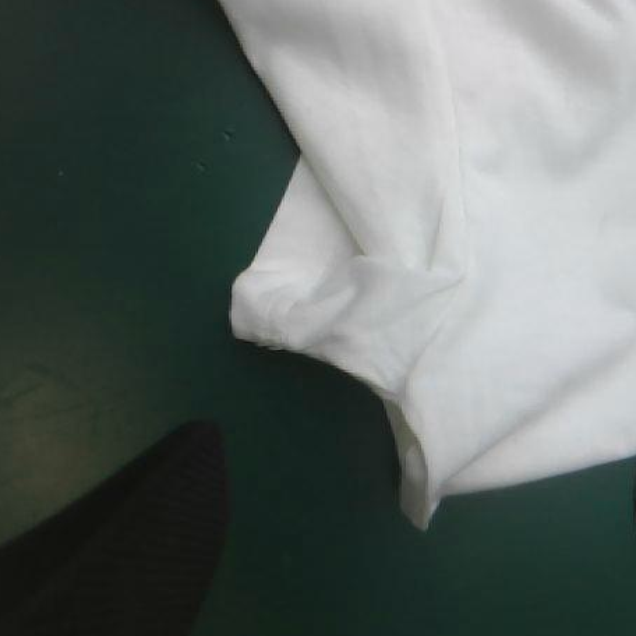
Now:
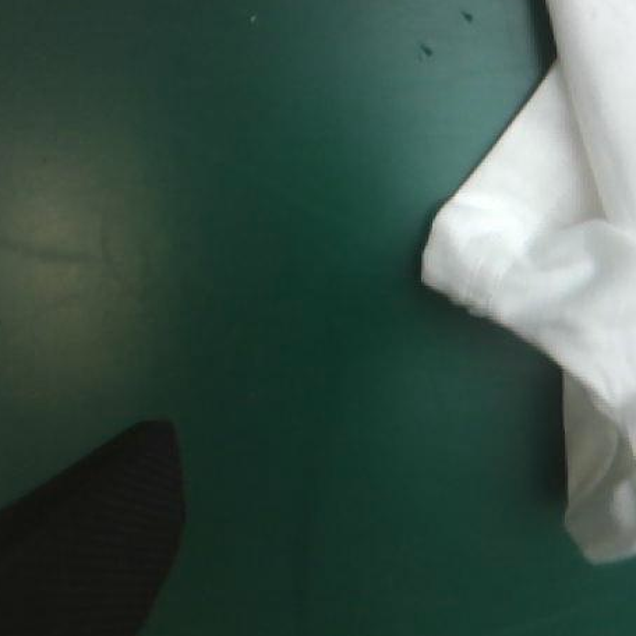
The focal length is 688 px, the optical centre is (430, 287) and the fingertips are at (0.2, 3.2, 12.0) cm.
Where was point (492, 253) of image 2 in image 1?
[279, 300]
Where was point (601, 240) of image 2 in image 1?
[357, 269]
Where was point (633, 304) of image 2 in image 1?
[383, 308]
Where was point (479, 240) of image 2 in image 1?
[269, 293]
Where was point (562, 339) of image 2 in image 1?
[338, 349]
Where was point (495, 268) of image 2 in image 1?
[280, 310]
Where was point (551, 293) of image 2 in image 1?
[326, 317]
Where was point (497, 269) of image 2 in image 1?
[281, 310]
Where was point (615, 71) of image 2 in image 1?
[334, 145]
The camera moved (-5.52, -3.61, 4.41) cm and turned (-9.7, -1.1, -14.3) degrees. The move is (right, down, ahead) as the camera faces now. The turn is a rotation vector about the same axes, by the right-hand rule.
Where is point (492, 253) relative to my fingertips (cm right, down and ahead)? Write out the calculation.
Match in image 1: (279, 300)
Lens distortion: small
Corrected for the turn = (279, 300) rotated by (9.7, 1.1, 14.3) degrees = (307, 147)
Disparity in x = 307 − 492 = -185 px
Pixels from centre = 307 − 430 = -123 px
Depth = (focal length × move right − pixels from centre × move ahead) / disparity = (688 × (-5.52) − (-123) × 4.41) / (-185) = (-3797.76 − (-542.43)) / (-185) = -3255.33 / (-185) = 17.6 cm
Right of the camera = (x − centre x) × depth / focal length = (492 − 430) × 17.6 / 688 = 1.6 cm
Down from the camera = (y − centre y) × depth / focal length = (253 − 287) × 17.6 / 688 = -0.9 cm
Offset = (right, down, depth) − fingertips = (1.6, -0.9, 17.6) − (0.2, 3.2, 12.0) = (1.4, -4.1, 5.6) cm
Would the fingertips close on that exact spot? no
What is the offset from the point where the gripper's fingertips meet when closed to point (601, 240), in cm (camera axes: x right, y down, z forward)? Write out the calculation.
Match in image 1: (357, 269)
Lens distortion: small
Corrected for the turn = (357, 269) rotated by (9.7, 1.1, 14.3) degrees = (390, 136)
Disparity in x = 390 − 601 = -211 px
Pixels from centre = 390 − 430 = -40 px
Depth = (focal length × move right − pixels from centre × move ahead) / disparity = (688 × (-5.52) − (-40) × 4.41) / (-211) = (-3797.76 − (-176.4)) / (-211) = -3621.36 / (-211) = 17.2 cm
Right of the camera = (x − centre x) × depth / focal length = (601 − 430) × 17.2 / 688 = 4.3 cm
Down from the camera = (y − centre y) × depth / focal length = (240 − 287) × 17.2 / 688 = -1.2 cm
Offset = (right, down, depth) − fingertips = (4.3, -1.2, 17.2) − (0.2, 3.2, 12.0) = (4.1, -4.4, 5.2) cm
Would the fingertips close on that exact spot? no
